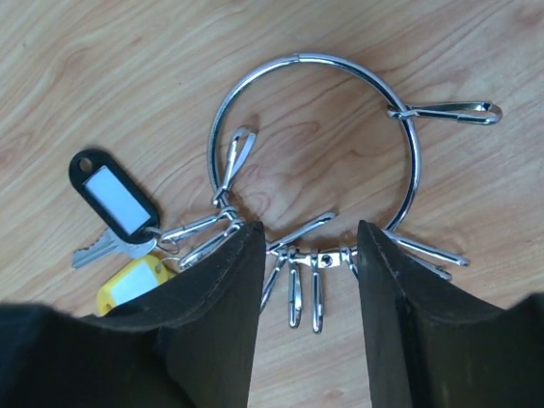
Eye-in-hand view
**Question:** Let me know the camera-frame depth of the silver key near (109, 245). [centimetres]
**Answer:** Approximately 19 centimetres

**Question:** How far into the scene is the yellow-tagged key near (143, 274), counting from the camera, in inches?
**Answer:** Approximately 8 inches

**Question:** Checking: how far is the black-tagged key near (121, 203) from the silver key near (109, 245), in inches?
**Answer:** Approximately 1 inch

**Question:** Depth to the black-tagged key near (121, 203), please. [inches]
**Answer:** Approximately 7 inches

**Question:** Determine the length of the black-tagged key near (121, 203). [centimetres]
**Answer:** Approximately 5 centimetres

